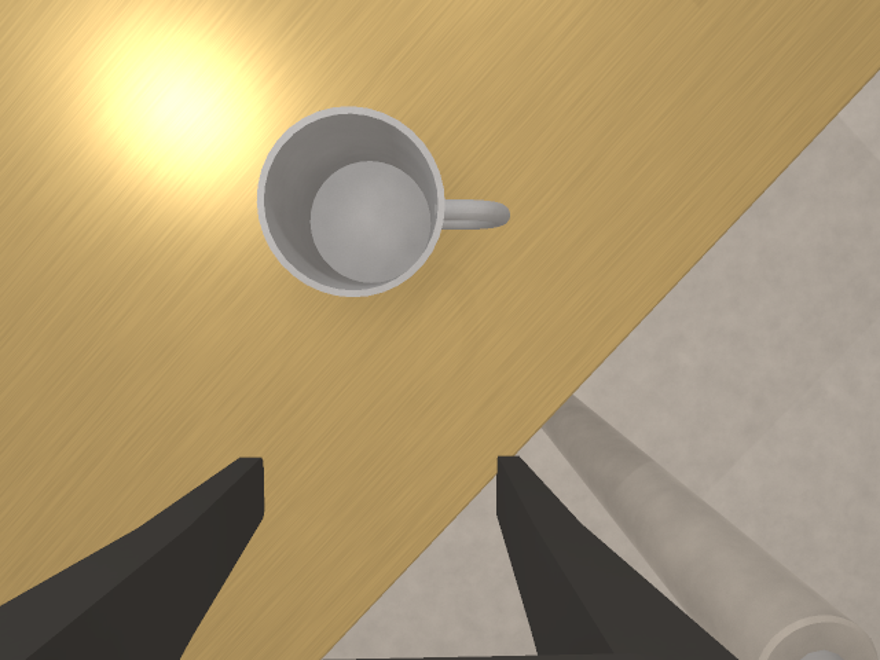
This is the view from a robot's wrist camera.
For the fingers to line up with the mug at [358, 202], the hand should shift 2.7 centimetres left.
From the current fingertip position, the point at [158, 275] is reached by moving 15.3 centimetres left, 5.8 centimetres up and 20.3 centimetres forward.
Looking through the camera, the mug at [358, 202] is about 32.9 centimetres away.
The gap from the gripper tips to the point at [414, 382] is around 20.7 centimetres.
